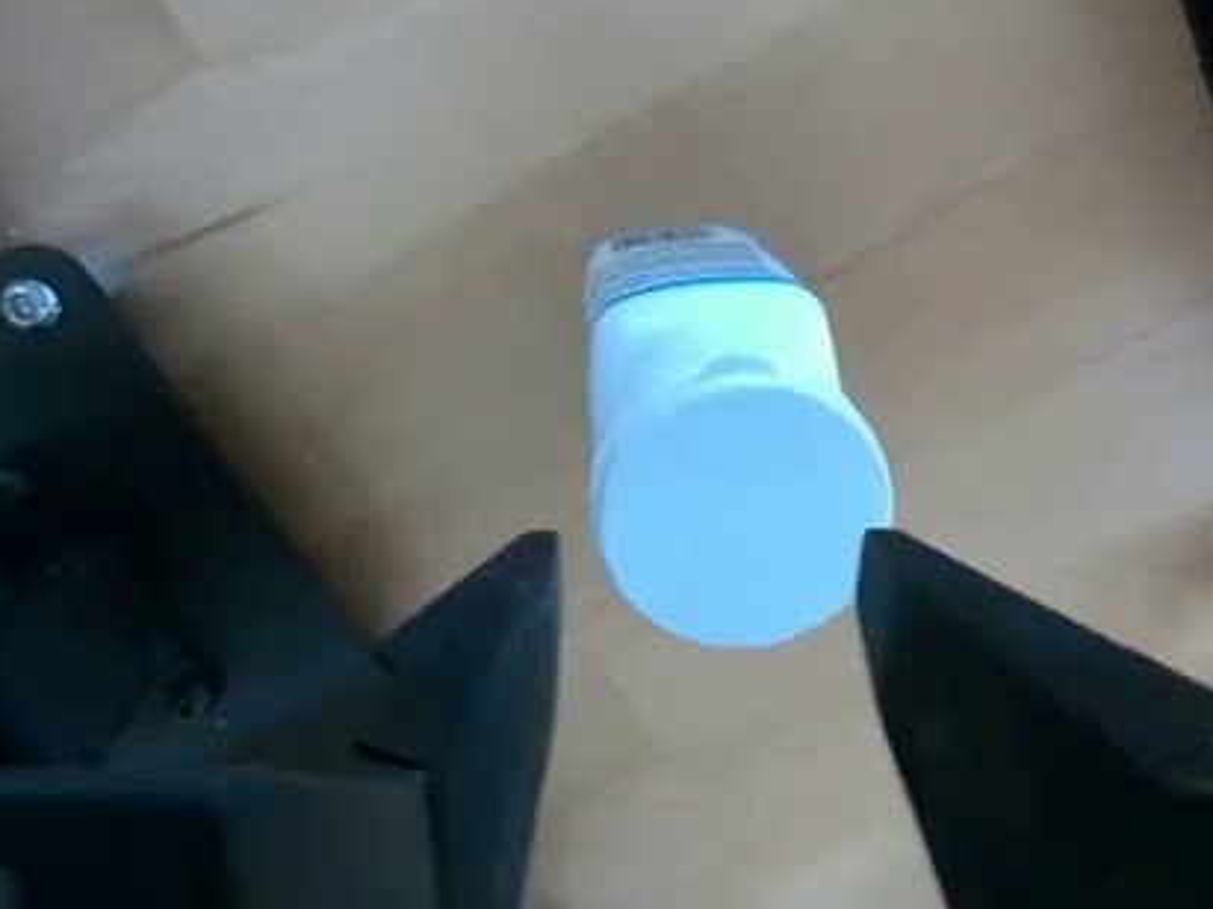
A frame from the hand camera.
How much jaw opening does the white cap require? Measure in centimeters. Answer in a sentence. A grasp on the white cap requires a jaw opening of about 3.8 centimeters.
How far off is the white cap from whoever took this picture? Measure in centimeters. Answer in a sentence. The z-distance from the camera to the white cap is 12.3 centimeters.
